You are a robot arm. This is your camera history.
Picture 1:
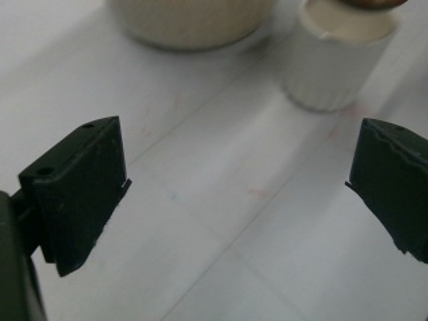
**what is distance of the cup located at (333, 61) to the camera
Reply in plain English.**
19 cm from the camera.

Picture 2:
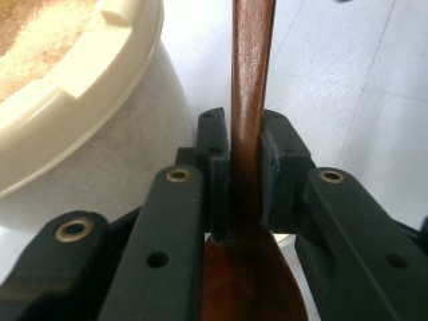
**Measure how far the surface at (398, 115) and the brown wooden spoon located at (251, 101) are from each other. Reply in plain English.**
20 cm or so.

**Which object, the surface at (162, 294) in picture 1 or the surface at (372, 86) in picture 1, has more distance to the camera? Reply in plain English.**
The surface at (372, 86) in picture 1.

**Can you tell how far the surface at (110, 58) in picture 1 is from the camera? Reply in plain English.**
Roughly 27 cm.

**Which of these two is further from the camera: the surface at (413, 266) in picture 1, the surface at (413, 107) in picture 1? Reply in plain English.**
Probably the surface at (413, 107) in picture 1.

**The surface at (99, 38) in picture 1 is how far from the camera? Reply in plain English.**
About 28 cm from the camera.

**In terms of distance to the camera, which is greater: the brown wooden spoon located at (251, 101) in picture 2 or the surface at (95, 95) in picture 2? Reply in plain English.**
The surface at (95, 95) in picture 2 is deeper.

